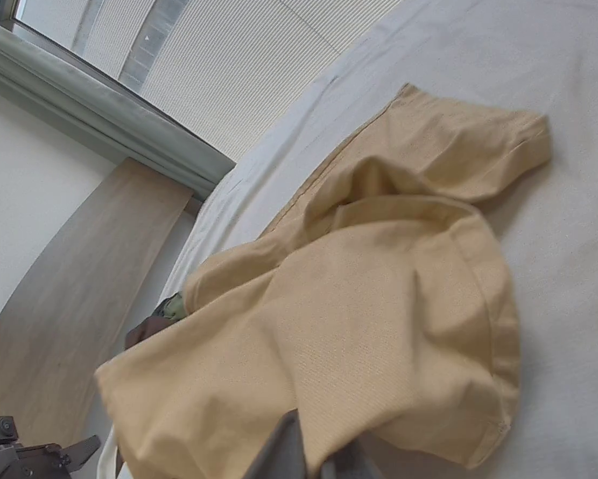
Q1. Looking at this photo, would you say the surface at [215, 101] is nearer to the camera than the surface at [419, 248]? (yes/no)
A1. no

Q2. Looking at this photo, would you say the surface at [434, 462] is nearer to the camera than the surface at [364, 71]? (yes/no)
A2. yes

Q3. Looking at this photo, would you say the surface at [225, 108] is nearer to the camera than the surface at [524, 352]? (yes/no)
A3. no

